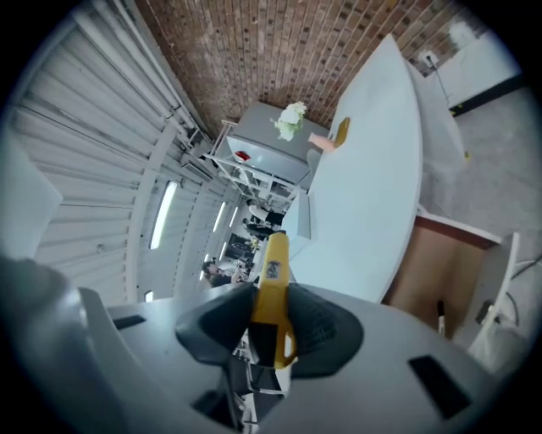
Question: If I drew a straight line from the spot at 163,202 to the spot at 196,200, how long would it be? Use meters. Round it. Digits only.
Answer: 1.73

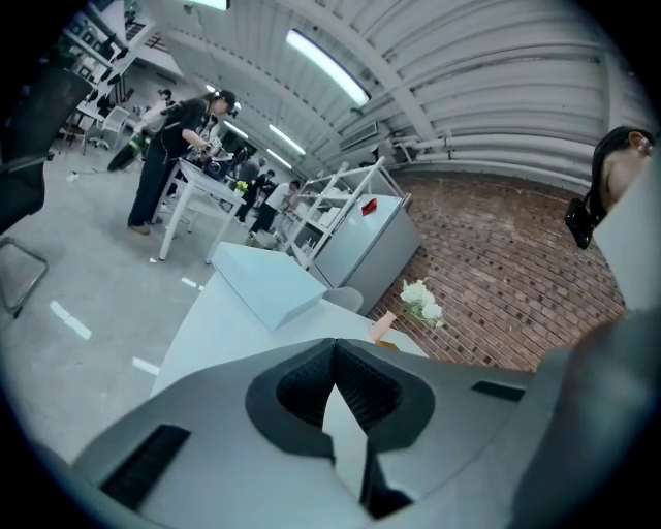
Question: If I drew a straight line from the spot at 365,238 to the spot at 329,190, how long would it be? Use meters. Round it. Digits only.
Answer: 1.41

